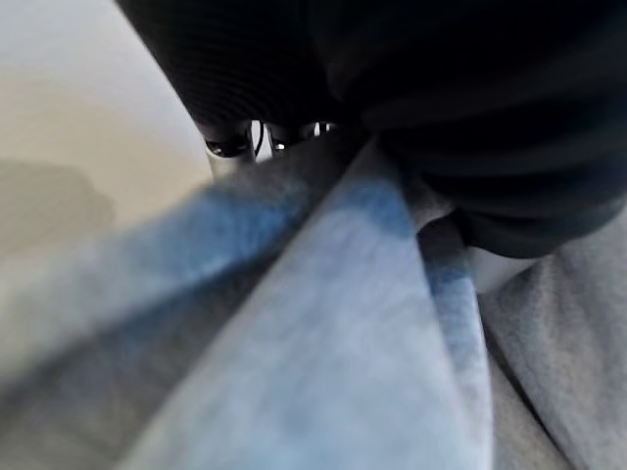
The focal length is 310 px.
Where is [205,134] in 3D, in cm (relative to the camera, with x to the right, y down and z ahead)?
(-3.7, -3.8, 10.0)

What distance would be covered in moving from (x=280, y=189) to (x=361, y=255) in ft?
0.100

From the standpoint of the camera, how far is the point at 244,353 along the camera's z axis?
0.204 feet

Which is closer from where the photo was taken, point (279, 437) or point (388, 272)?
point (279, 437)

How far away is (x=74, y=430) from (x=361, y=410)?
0.059 metres

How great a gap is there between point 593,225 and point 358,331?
0.207ft

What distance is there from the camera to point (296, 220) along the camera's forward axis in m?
0.088

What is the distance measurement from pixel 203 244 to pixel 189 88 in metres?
0.040

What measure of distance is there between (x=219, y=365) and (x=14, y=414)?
0.150 ft

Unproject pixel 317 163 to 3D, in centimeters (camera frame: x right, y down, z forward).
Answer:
(-0.1, -2.8, 9.4)

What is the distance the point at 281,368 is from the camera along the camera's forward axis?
0.062m

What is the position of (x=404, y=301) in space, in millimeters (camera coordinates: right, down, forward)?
(21, 12, 77)

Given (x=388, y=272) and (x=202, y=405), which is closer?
(x=202, y=405)

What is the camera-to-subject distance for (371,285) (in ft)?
0.248

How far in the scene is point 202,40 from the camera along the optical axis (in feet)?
0.214

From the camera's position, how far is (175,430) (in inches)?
2.19

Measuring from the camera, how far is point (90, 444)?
2.43 inches

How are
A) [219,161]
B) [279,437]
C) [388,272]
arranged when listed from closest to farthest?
[279,437] → [388,272] → [219,161]

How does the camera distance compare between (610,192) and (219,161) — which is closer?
(610,192)

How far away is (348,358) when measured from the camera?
66 millimetres

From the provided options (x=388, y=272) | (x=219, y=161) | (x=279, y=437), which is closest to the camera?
(x=279, y=437)

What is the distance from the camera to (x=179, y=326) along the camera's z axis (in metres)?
0.072
